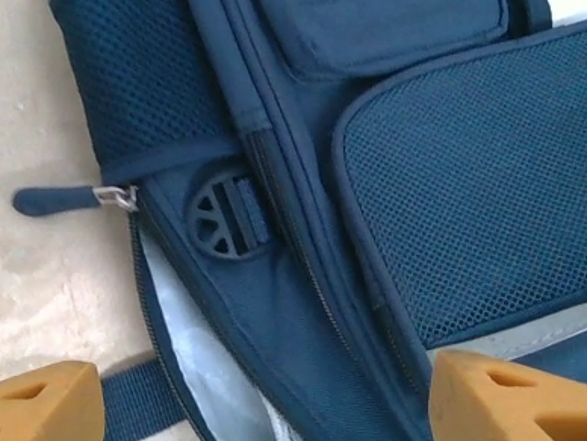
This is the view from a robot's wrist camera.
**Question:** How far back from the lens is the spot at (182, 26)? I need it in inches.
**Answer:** About 7.6 inches.

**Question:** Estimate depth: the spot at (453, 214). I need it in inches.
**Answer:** About 7.5 inches.

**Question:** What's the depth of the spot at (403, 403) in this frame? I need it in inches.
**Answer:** About 7.1 inches.

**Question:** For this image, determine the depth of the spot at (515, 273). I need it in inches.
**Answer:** About 7.6 inches.

